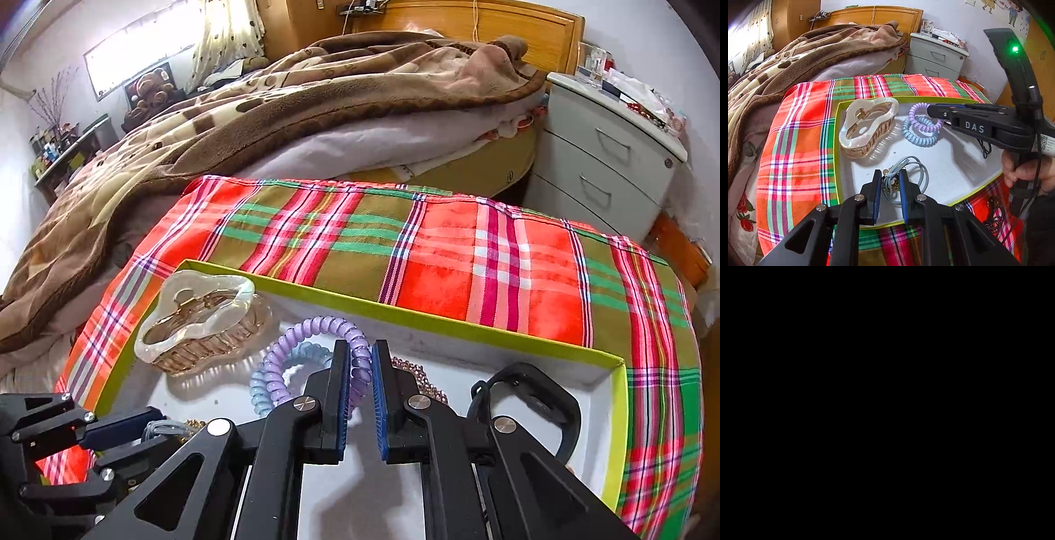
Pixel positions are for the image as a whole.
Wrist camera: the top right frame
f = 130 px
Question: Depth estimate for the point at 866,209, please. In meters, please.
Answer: 0.072 m

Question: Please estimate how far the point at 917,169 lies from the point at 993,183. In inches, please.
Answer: 5.5 in

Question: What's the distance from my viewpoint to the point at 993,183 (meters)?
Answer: 0.143 m

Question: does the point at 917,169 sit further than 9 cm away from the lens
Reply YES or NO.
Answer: YES

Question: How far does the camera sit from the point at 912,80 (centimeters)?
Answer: 26.4 cm

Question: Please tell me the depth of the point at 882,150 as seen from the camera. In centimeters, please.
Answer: 15.6 cm

